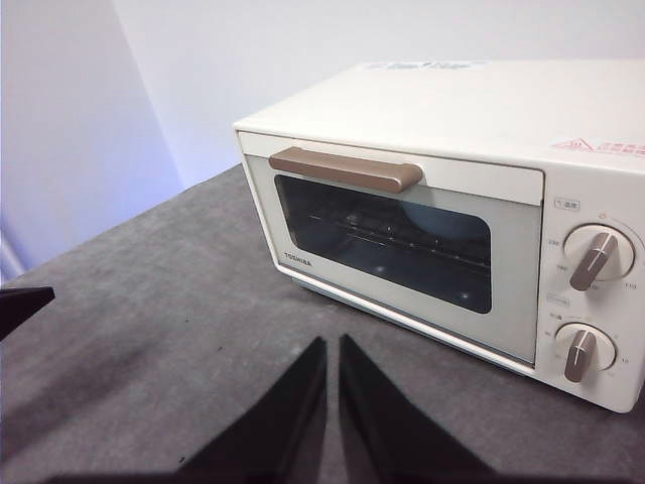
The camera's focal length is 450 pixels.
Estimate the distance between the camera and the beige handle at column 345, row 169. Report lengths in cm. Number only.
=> 31.7
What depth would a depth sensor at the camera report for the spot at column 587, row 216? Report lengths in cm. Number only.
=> 25.1
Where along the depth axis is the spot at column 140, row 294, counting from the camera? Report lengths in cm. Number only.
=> 58.5
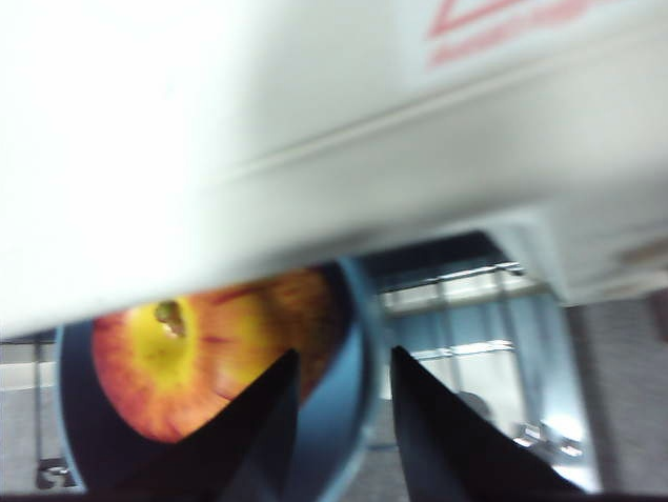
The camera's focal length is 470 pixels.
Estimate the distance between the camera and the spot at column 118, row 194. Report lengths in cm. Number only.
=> 5.9
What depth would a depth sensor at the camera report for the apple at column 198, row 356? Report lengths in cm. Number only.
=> 13.0
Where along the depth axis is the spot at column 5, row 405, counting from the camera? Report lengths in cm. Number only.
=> 38.7
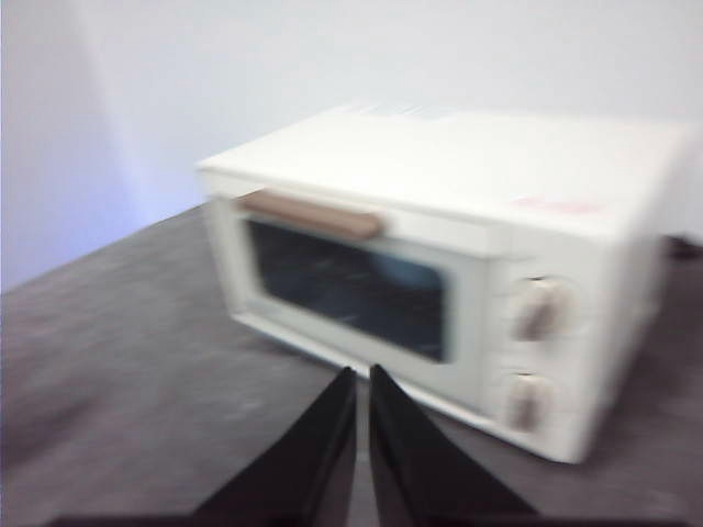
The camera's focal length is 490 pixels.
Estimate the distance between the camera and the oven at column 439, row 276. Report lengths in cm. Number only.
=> 33.4
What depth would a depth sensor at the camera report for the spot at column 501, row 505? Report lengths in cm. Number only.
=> 6.7
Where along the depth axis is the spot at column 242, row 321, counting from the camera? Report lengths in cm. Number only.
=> 52.8
